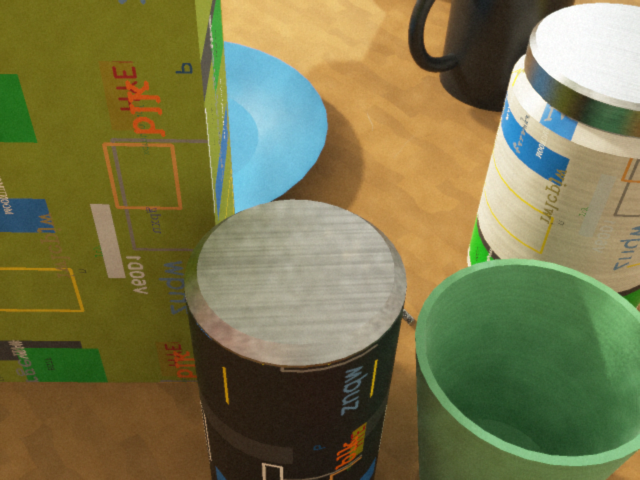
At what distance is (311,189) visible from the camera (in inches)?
16.86

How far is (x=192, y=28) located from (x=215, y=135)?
0.055 m

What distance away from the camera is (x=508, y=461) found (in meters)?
0.219

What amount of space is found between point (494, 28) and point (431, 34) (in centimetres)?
11.4

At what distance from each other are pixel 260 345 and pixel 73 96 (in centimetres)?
9.6

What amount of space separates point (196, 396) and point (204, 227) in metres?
0.098

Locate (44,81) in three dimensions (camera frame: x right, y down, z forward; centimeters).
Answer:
(-8.2, -4.7, 22.0)

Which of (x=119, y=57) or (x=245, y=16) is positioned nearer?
(x=119, y=57)

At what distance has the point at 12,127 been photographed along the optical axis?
232 millimetres

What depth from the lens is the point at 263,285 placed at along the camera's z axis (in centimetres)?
21.2

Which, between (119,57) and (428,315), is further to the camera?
(428,315)

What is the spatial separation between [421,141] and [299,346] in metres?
0.290

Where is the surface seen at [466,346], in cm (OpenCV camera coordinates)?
(5.7, 4.1, 28.9)

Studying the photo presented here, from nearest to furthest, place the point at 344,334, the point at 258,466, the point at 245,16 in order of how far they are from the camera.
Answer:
1. the point at 344,334
2. the point at 258,466
3. the point at 245,16

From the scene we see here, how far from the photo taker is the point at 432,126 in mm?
476

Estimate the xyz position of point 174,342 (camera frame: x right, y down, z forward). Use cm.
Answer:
(-6.1, 4.3, 31.0)

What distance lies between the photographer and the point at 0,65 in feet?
0.710

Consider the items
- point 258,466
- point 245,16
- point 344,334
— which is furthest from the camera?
point 245,16

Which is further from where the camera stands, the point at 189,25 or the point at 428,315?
the point at 428,315

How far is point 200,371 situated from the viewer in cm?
22.8

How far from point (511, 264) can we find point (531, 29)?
233mm

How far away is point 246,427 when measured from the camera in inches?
8.85

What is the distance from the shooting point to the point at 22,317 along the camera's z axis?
0.297m
